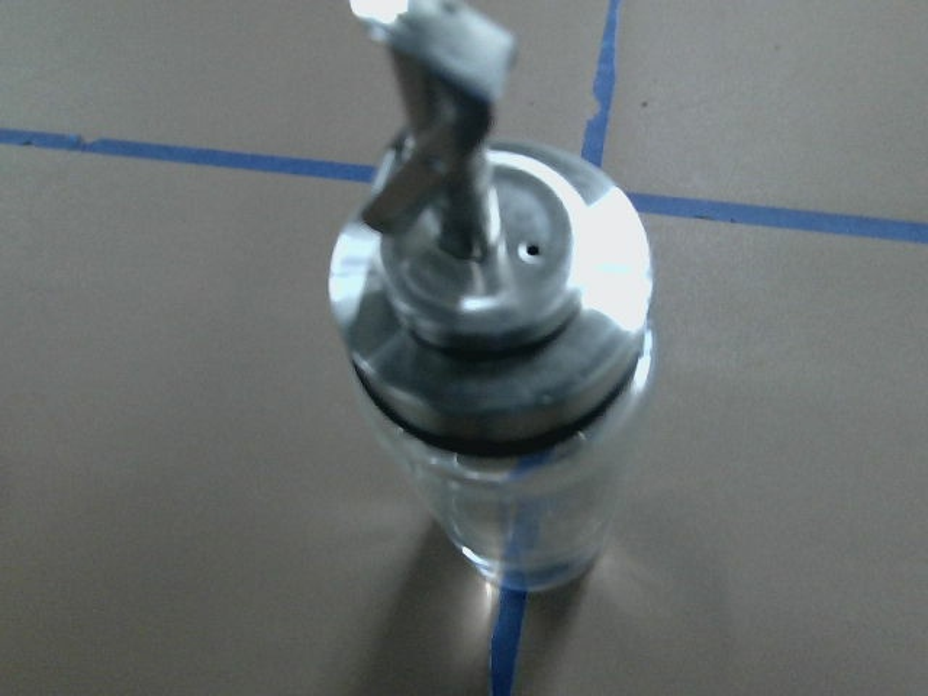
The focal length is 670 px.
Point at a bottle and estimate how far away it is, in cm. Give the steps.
Position in the image: (490, 283)
Endpoints: (329, 295), (650, 295)
Apparent span = 650 - 329 = 321 px
Actual span ~ 5.1 cm
Distance from the camera = focal length * actual span / apparent span = 670 * 5.1 / 321 = 10.6 cm
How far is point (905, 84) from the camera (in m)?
0.315
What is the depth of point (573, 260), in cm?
9.9
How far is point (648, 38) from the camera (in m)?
0.344
